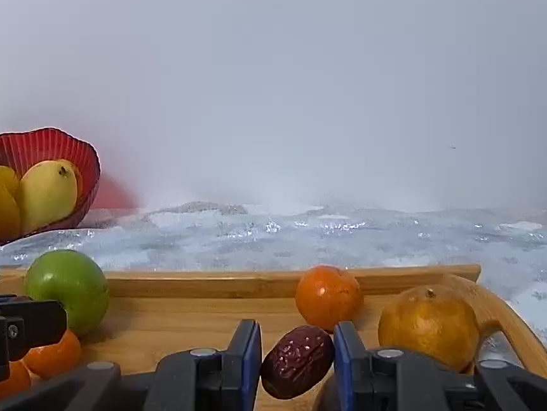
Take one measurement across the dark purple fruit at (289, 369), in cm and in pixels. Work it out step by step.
Actual size ≈ 2.4 cm
Opposite edges: (267, 392), (326, 333)
Size in the image = √((326 - 267)² + (392 - 333)²) = 83 px
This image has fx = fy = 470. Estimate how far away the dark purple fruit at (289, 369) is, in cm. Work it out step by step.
Depth = focal length · actual size / size in the image = 470 · 2.4 / 83 = 13.6 cm
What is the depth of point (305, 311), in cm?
28.2
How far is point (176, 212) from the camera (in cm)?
60.7
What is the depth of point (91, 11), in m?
0.592
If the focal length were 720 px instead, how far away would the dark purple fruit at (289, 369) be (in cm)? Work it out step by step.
Depth = focal length · actual size / size in the image = 720 · 2.4 / 83 = 20.8 cm
